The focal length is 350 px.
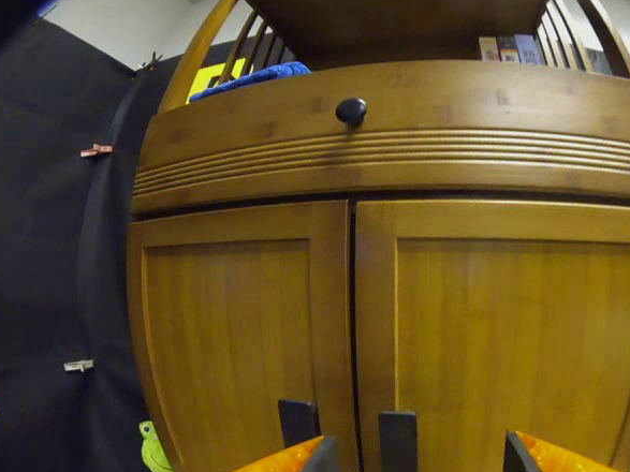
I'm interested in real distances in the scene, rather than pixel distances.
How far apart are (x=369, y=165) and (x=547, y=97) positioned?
173mm

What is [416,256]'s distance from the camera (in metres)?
0.25

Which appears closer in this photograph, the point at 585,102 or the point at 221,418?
the point at 585,102

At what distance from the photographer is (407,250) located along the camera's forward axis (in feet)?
0.83

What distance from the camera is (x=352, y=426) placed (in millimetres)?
251

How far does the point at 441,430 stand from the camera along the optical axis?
0.23 m

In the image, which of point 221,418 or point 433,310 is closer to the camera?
point 433,310

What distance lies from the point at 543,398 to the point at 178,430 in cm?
39.5

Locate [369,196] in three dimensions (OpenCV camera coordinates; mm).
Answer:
(43, -36, 276)

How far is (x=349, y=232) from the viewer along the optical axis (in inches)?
10.85

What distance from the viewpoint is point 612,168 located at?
0.20m

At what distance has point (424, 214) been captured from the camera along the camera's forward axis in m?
0.25

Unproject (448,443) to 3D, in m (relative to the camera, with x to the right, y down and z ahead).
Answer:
(0.101, 0.198, 0.223)

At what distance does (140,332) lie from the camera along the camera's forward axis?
35.0 centimetres

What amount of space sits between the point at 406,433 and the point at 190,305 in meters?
0.24

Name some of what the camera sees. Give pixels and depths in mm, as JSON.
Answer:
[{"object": "wooden shoe cabinet", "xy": [399, 320], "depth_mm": 249}]

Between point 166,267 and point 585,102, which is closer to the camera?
point 585,102

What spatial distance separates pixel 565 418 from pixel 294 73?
0.49 m
